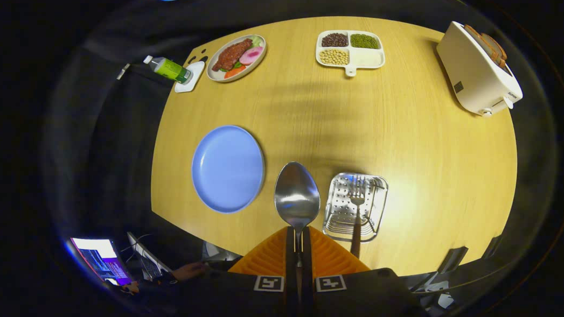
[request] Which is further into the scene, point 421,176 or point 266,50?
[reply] point 266,50
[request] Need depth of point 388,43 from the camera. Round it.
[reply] around 29 cm
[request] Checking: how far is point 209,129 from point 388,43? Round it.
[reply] around 53 cm
